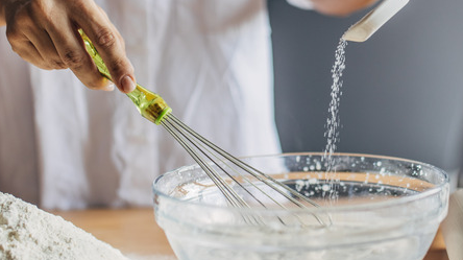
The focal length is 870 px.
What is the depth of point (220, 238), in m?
0.522
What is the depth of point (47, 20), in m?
0.701
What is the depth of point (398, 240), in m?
0.533
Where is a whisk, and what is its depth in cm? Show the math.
Location: (214, 157)
Edge pixels: (80, 33), (324, 223)
Span in the image = sqrt((324 - 80)^2 + (223 - 33)^2) = 309 px
Real span ≈ 22.8 cm
Distance = focal length * real span / span in the image = 870 * 22.8 / 309 = 64.2 cm
